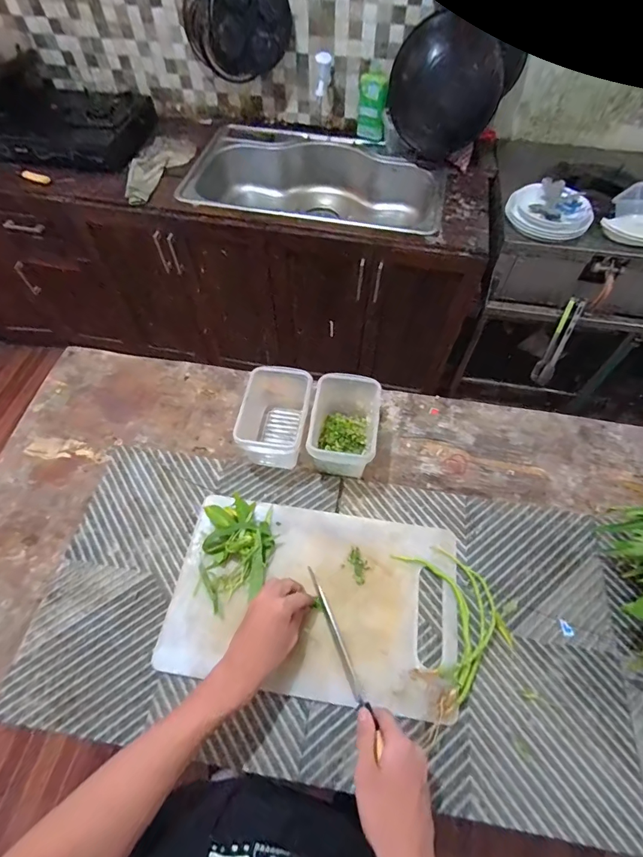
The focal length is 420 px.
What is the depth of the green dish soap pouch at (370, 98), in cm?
141.8
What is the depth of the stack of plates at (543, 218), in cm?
117.5
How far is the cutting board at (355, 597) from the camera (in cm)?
58.9
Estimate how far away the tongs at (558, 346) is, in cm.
129.3
